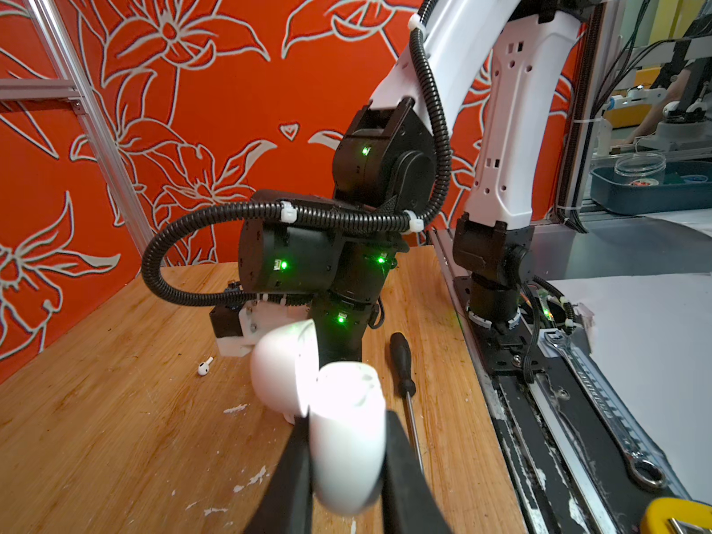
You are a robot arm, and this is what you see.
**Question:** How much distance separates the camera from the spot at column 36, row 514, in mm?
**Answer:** 291

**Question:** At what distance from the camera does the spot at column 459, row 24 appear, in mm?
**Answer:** 221

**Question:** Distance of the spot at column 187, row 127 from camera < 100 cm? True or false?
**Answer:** True

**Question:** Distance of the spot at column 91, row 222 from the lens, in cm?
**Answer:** 64.3

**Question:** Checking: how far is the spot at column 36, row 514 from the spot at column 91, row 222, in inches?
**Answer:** 21.7

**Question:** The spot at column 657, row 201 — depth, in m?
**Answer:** 0.644

